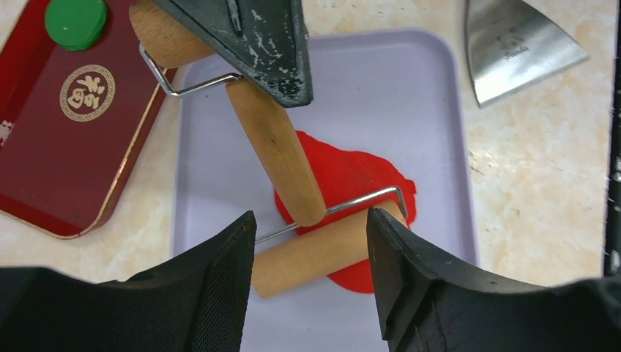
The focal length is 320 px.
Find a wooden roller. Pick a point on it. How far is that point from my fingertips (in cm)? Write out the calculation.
Where the fingertips would meet: at (315, 217), depth ≈ 14.9 cm
Wooden roller: at (329, 249), depth ≈ 20.6 cm
Ahead = object depth - fingertip depth = 20.6 - 14.9 = 5.7 cm
Right of the fingertips ≈ 0.9 cm
Down from the fingertips ≈ 2.9 cm
Total distance = sqrt(ahead^2 + right^2 + down^2) = sqrt(5.7^2 + 0.9^2 + 2.9^2) = 6.5 cm
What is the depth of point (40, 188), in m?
0.278
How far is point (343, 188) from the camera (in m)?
0.240
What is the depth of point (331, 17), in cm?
27.3
